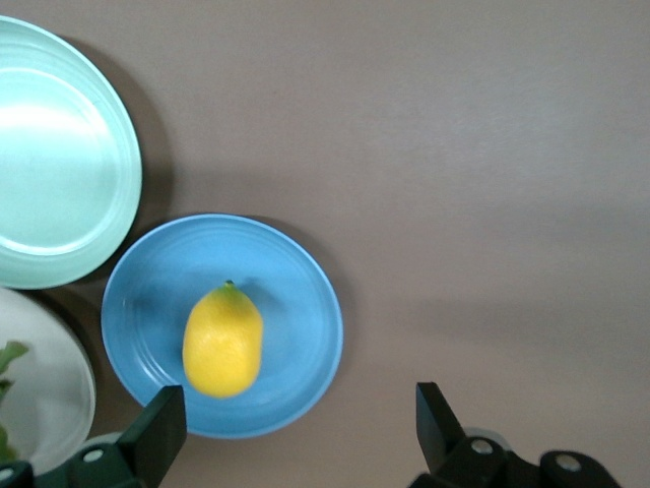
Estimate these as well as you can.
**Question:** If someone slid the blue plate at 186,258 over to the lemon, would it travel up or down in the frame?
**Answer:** down

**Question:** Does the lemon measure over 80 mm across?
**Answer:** nope

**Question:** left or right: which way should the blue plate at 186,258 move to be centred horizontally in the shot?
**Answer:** right

